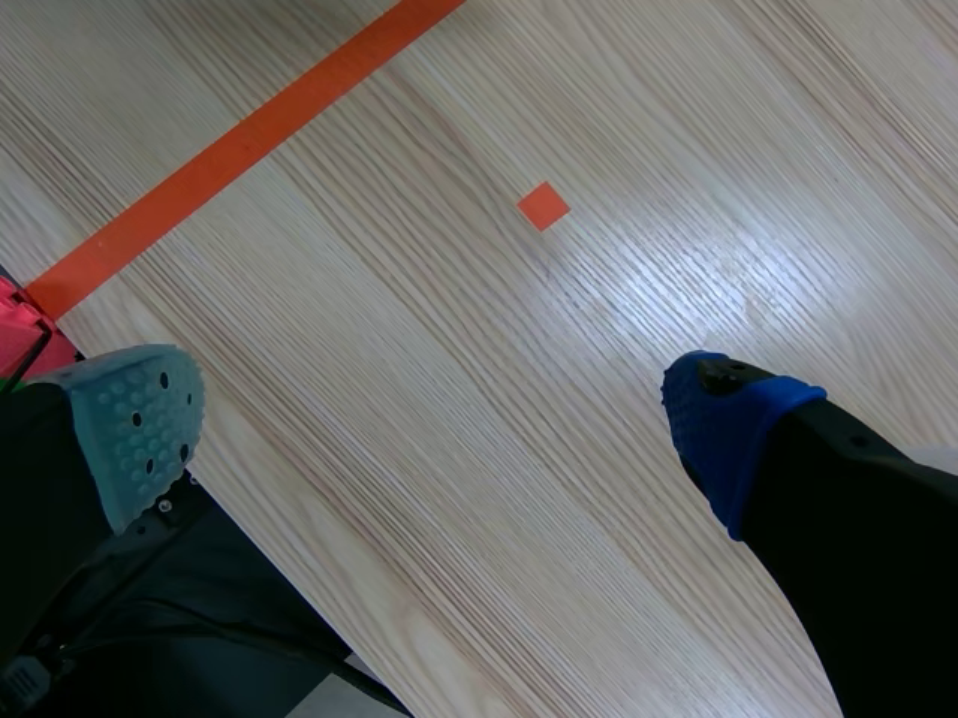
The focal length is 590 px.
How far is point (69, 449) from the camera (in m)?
0.077
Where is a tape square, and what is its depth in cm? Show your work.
Pixel: (542, 204)
Endpoints: (527, 219), (559, 194)
Size in the image = √((559 - 527)² + (219 - 194)²) = 41 px
True size ≈ 2.1 cm
Depth = focal length · true size / size in the image = 590 · 2.1 / 41 = 30.2 cm
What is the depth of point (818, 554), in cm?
7.5
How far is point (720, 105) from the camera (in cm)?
31.4
